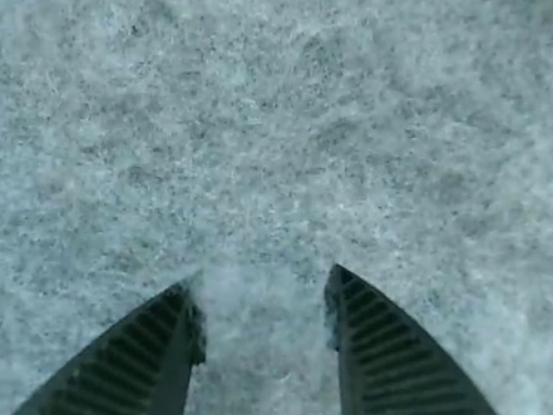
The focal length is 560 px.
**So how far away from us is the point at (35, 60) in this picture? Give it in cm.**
~13.2 centimeters

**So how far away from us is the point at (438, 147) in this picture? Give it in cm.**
~13.3 centimeters

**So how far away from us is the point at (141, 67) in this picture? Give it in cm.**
~13.3 centimeters

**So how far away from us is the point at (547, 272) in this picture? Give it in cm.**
~13.2 centimeters

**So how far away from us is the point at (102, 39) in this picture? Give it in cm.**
~13.3 centimeters

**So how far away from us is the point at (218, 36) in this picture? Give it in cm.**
~13.3 centimeters

